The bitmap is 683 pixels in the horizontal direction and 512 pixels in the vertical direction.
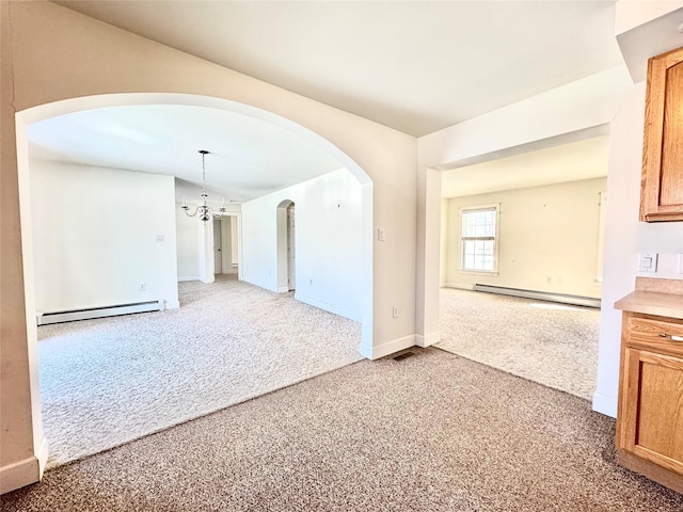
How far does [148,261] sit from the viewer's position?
16.0 feet

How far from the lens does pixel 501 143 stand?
2488mm

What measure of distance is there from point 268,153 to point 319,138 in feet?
5.09

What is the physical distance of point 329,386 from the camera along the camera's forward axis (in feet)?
7.68

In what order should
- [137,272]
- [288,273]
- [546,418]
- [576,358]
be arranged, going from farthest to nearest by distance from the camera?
[288,273], [137,272], [576,358], [546,418]

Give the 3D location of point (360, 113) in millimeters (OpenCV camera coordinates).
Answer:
(174, -1328, 2650)

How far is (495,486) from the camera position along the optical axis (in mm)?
1374

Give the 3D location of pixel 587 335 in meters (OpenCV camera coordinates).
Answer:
(3.11, 1.00, 3.59)

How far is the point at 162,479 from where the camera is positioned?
142 cm

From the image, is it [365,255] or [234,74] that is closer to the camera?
[234,74]

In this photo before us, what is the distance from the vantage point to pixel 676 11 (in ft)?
4.03

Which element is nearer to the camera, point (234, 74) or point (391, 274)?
point (234, 74)

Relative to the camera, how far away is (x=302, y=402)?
2.11m

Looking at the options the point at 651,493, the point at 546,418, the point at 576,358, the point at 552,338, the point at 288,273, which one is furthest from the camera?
the point at 288,273

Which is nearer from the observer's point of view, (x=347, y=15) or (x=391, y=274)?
(x=347, y=15)

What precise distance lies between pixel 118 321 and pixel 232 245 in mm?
6328

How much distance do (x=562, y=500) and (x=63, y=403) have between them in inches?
125

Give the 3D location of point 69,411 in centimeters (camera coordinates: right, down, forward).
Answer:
(-193, 110, 202)

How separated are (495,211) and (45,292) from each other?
829 centimetres

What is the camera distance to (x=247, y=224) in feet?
26.3

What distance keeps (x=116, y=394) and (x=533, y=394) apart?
3264 millimetres

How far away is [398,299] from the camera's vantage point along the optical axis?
10.1ft

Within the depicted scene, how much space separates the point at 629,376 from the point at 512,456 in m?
0.72
